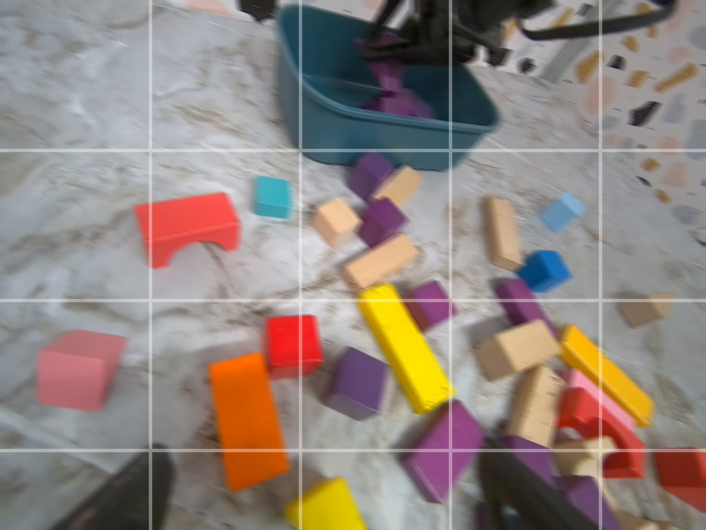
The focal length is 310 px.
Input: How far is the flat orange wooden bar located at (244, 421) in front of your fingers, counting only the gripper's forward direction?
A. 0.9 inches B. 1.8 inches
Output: B.
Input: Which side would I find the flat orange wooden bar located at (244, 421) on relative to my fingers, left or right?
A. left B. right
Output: A.
